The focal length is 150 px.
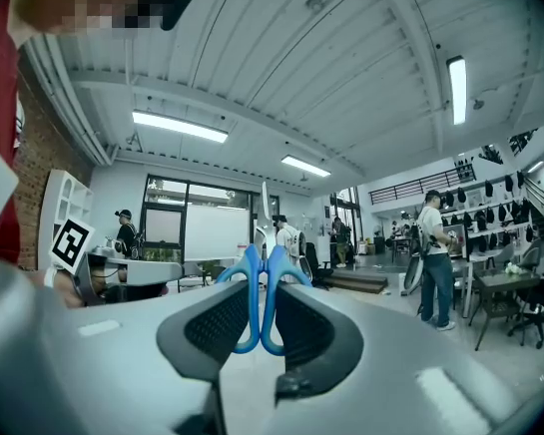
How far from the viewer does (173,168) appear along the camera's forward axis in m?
2.723

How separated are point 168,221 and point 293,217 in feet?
9.955

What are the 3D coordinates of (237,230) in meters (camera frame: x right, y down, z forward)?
(-0.868, 0.342, 3.676)

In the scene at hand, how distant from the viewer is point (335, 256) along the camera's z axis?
15.414ft

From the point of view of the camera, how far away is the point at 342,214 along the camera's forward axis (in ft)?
17.404

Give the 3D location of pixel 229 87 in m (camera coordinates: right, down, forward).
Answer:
(-0.459, -1.434, 1.276)

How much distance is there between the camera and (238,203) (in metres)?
3.781

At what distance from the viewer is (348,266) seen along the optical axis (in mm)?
4106

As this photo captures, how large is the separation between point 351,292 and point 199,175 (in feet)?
14.066

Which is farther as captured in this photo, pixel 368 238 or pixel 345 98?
pixel 368 238

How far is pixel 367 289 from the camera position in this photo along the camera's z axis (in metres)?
2.717

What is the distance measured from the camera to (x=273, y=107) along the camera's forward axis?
1.613 metres

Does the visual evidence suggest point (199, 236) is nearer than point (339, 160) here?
No

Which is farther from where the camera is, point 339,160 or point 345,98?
point 339,160

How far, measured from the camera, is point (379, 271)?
125.63 inches

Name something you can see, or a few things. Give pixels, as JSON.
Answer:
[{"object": "scissors", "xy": [251, 303]}]

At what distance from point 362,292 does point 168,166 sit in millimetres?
4814

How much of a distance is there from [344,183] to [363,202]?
210.4cm
